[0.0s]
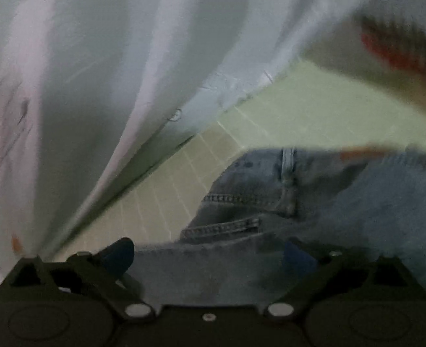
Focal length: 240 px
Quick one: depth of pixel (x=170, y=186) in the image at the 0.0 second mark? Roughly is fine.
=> The camera is 15 inches from pixel (x=170, y=186) in the image at the 0.0 second mark.
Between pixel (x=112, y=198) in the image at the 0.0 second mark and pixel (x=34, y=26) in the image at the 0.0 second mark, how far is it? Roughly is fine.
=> ~13 inches
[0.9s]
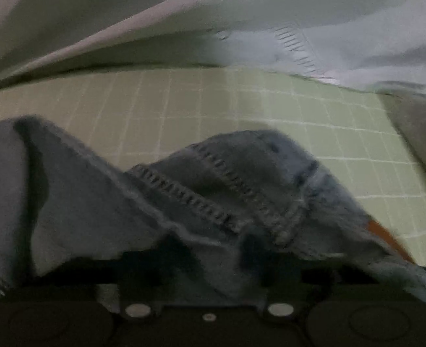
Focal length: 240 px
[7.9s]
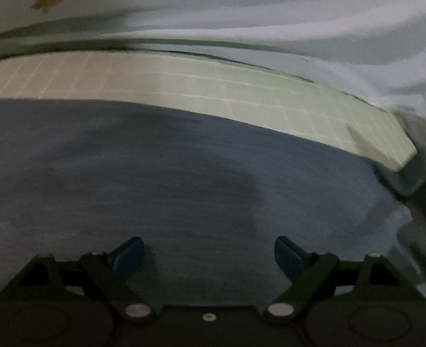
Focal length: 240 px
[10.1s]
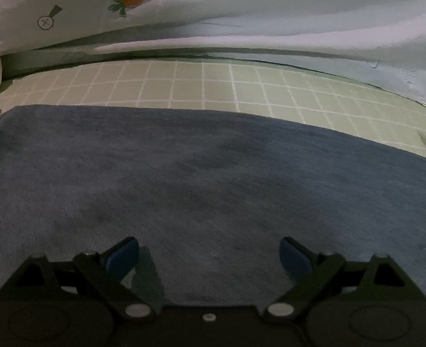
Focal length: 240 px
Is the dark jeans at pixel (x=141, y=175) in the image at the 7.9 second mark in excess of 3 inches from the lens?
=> Yes
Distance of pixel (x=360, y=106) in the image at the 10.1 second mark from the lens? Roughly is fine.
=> Close to 12 inches.
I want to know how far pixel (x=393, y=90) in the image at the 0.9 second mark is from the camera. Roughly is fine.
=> The depth is 12 inches.
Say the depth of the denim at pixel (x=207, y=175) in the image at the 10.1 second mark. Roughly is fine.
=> It's about 8 inches away.
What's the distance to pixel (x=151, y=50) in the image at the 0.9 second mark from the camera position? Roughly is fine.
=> Roughly 11 inches.
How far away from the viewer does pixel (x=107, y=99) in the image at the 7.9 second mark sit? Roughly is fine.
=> Roughly 9 inches from the viewpoint.
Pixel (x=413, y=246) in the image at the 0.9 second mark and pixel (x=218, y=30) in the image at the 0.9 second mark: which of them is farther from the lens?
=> Pixel (x=218, y=30) in the image at the 0.9 second mark is further.
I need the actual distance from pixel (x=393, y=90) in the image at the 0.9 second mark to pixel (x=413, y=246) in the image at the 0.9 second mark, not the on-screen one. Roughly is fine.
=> 10 inches or so.
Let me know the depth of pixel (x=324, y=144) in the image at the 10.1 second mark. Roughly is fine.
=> Maybe 9 inches.
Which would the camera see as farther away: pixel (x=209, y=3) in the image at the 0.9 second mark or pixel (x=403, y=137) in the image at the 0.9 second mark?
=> Pixel (x=403, y=137) in the image at the 0.9 second mark, it's more distant.
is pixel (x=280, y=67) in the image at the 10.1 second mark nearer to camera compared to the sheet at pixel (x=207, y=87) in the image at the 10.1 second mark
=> No
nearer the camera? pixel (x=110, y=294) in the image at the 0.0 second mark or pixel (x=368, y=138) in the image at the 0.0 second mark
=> I'd say pixel (x=110, y=294) in the image at the 0.0 second mark.
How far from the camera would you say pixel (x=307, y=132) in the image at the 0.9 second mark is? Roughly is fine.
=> Around 10 inches.
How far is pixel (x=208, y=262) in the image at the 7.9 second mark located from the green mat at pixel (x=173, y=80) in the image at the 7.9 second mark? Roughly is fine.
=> About 8 inches apart.
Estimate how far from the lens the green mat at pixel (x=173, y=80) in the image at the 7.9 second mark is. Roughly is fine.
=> I'd estimate 11 inches.
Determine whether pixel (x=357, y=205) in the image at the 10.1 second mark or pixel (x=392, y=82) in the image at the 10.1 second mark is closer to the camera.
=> Pixel (x=357, y=205) in the image at the 10.1 second mark.
